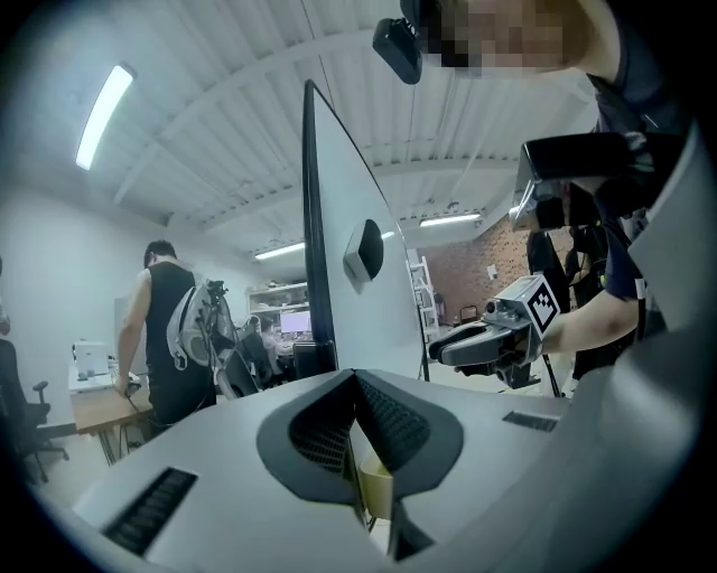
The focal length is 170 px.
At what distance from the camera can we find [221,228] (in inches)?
99.21

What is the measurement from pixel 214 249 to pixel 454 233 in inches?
211.72

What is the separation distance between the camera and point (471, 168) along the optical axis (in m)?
1.84

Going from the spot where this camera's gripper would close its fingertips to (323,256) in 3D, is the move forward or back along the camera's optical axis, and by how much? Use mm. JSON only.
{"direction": "forward", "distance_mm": 65}

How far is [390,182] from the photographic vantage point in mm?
2359

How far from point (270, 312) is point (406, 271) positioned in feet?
10.89

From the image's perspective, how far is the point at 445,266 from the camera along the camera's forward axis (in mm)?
5743

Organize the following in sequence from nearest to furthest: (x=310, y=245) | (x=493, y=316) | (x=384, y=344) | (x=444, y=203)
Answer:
(x=310, y=245)
(x=493, y=316)
(x=384, y=344)
(x=444, y=203)

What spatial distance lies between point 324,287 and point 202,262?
3.56 m

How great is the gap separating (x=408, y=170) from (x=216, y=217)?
125.40 inches

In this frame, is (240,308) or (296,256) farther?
(296,256)

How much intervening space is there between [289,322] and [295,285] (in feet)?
3.04

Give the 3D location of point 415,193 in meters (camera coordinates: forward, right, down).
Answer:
(2.635, 1.035, -1.548)

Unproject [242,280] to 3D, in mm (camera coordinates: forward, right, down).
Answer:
(3319, -2471, -44)

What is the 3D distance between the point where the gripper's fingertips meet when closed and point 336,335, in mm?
63

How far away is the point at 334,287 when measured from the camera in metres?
0.18

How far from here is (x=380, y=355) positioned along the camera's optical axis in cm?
27.7

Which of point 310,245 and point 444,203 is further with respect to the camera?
point 444,203

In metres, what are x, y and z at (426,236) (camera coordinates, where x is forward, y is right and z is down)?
(3.864, 1.731, -1.116)

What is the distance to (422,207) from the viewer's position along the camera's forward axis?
10.200ft

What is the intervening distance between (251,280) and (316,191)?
4.09m

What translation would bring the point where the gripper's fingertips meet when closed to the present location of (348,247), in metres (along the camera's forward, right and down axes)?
(0.120, -0.016, -0.101)

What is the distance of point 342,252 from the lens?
21.8 cm

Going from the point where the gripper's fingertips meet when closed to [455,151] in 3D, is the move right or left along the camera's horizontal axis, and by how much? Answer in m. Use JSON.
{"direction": "right", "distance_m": 1.350}

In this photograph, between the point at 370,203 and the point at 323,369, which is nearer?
the point at 323,369

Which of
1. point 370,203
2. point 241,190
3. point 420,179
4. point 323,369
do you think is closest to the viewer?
point 323,369

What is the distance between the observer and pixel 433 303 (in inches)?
120.02
